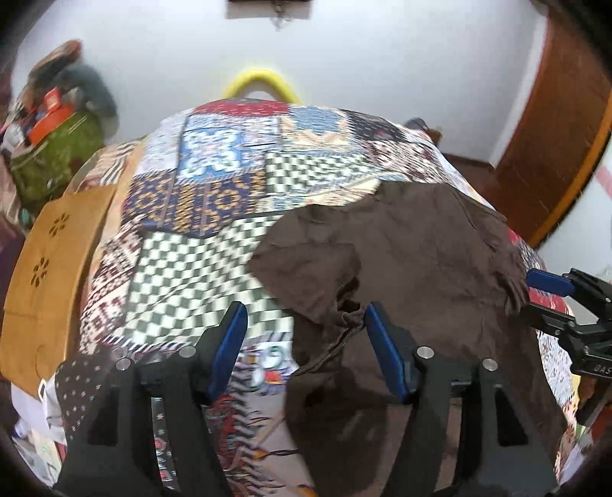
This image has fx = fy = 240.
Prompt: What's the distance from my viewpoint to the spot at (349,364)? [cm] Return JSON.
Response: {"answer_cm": 16.7}

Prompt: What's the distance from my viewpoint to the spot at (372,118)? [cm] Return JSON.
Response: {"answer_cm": 54.9}

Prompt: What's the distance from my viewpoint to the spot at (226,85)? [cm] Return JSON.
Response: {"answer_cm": 97.7}

